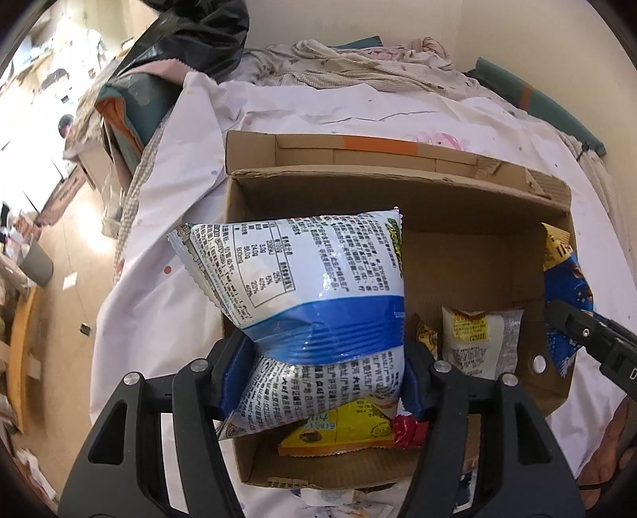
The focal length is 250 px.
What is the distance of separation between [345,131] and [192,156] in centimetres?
28.8

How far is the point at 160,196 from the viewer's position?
295 millimetres

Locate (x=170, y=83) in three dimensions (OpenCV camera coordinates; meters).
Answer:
(-0.277, -0.321, 0.308)

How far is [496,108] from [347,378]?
0.964 metres

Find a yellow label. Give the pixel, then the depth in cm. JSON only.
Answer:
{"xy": [471, 328], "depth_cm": 17.0}

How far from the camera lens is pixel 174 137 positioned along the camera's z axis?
0.319 metres

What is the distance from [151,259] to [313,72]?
78.4 cm

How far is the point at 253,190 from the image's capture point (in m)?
0.136

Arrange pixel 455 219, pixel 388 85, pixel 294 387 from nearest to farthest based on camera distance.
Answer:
1. pixel 294 387
2. pixel 455 219
3. pixel 388 85

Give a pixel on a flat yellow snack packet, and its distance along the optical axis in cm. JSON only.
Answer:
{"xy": [342, 430], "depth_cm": 12.8}

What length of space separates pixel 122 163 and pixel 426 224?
1.700 ft

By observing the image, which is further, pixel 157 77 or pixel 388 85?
pixel 388 85

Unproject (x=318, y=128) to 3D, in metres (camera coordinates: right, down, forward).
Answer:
(-0.002, -0.242, 0.425)

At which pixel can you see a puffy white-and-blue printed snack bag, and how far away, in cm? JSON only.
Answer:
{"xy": [314, 303], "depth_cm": 7.0}

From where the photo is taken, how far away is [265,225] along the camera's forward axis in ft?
0.278

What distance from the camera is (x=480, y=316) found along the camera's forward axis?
0.173m

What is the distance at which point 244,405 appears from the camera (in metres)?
0.071

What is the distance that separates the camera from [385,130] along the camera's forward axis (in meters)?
0.451

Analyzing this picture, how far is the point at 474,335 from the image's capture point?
6.65 inches

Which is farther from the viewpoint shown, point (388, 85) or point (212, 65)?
point (388, 85)

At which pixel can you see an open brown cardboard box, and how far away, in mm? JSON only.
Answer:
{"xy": [397, 187], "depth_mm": 135}
